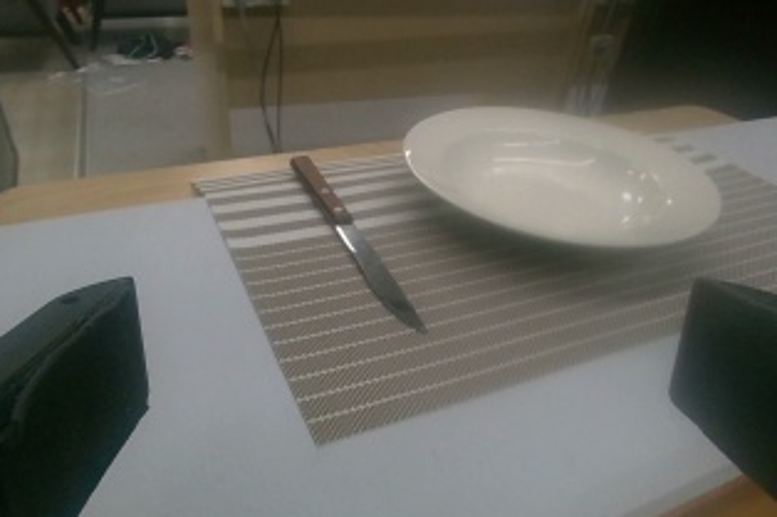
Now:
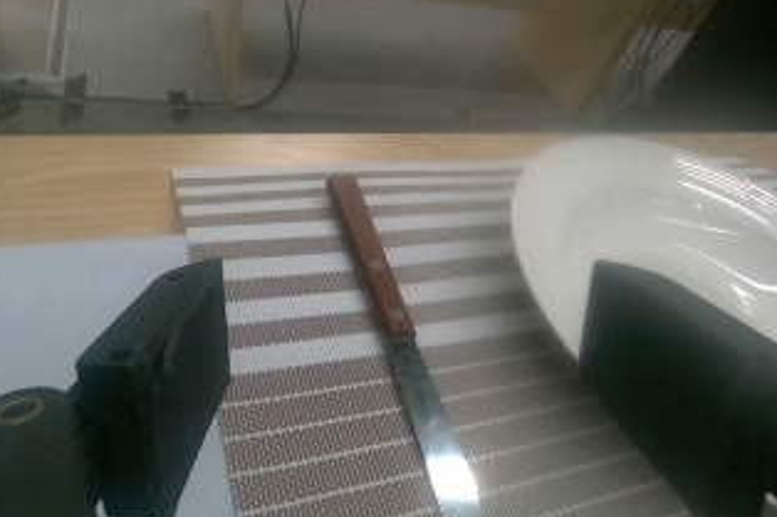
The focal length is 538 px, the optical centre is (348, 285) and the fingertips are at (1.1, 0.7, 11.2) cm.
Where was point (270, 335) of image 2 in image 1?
[264, 231]
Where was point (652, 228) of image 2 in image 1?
[501, 150]
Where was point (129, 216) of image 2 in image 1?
[168, 197]
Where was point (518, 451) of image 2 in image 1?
[424, 265]
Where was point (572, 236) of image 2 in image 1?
[449, 160]
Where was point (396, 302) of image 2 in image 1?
[336, 204]
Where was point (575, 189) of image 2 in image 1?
[446, 135]
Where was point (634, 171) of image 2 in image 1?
[486, 122]
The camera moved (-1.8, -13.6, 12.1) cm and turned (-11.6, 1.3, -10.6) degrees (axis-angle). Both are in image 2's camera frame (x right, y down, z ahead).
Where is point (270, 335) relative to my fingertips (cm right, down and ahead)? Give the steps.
In image 1: (264, 231)
Lens distortion: small
Without the rotation = (264, 231) rotated by (11.6, -1.3, 10.6) degrees = (270, 101)
Disparity in y = 101 - 335 = -234 px
Pixels from centre = 101 - 285 = -184 px
Depth = (focal length · move down - pixels from centre · move ahead) / disparity = (538 · (-13.6) - (-184) · 12.1) / (-234) = (-7316.8 - (-2226.4)) / (-234) = -5090.4 / (-234) = 21.8 cm
Right of the camera = (x - centre x) · depth / focal length = (270 - 348) · 21.8 / 538 = -3.2 cm
Down from the camera = (y - centre y) · depth / focal length = (335 - 285) · 21.8 / 538 = 2.0 cm
From the fingertips = (right, down, depth) - fingertips = (-3.2, 2.0, 21.8) - (1.1, 0.7, 11.2) = (-4.3, 1.3, 10.6) cm
Between the fingers? no
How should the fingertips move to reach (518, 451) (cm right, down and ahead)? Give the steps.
In image 1: (424, 265)
Lens distortion: small
Without the rotation = (424, 265) rotated by (11.6, -1.3, 10.6) degrees = (426, 168)
Disparity in y = 168 - 451 = -283 px
Pixels from centre = 168 - 285 = -117 px
Depth = (focal length · move down - pixels from centre · move ahead) / disparity = (538 · (-13.6) - (-117) · 12.1) / (-283) = (-7316.8 - (-1415.7)) / (-283) = -5901.1 / (-283) = 20.9 cm
Right of the camera = (x - centre x) · depth / focal length = (518 - 348) · 20.9 / 538 = 6.6 cm
Down from the camera = (y - centre y) · depth / focal length = (451 - 285) · 20.9 / 538 = 6.4 cm
From the fingertips = (right, down, depth) - fingertips = (6.6, 6.4, 20.9) - (1.1, 0.7, 11.2) = (5.5, 5.7, 9.7) cm
Between the fingers? no
